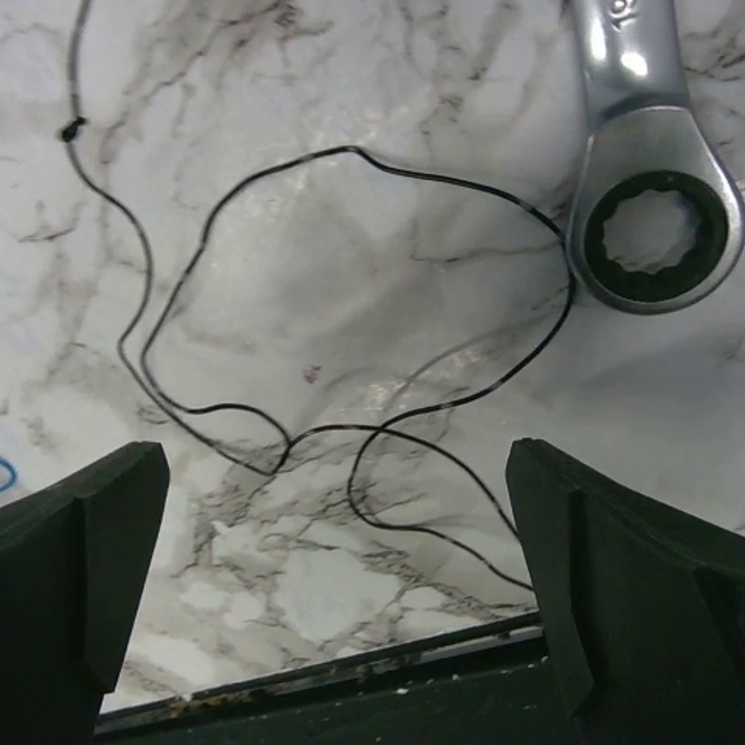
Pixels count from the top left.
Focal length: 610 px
aligned with the small silver open-ended wrench within 4 cm?
no
From the tips of the fingers, how far forward along the approach axis is the small silver open-ended wrench? Give it in centimetres. Just the number.
3.5
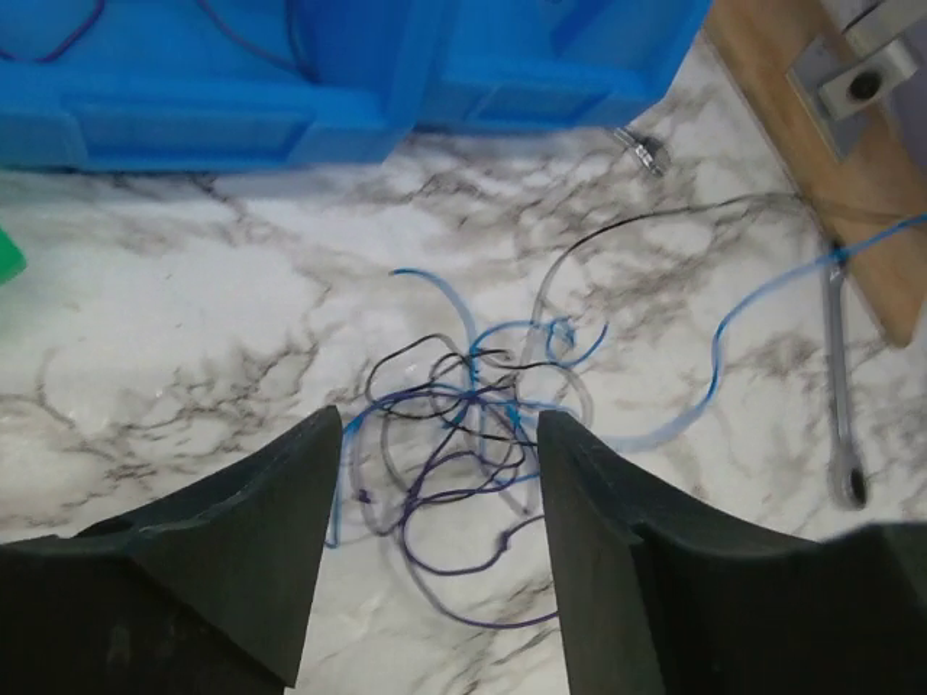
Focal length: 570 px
From the tips of the fingers, how far forward along the approach axis is the small wrench at pixel <848, 477>? Give it in centimetres. Just the number.
11.9
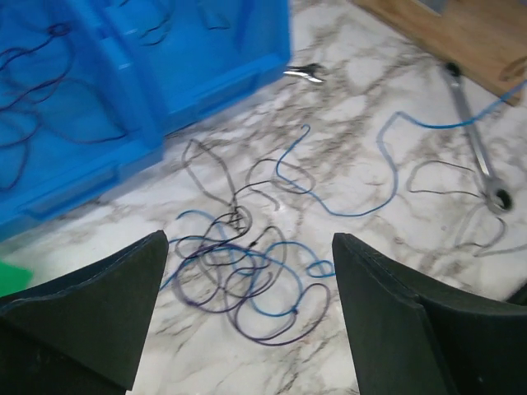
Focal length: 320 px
From the tips of the fingers, how far forward along the approach axis is the small wrench at pixel <306, 72>? Give it in centimetres. Just the number.
29.6
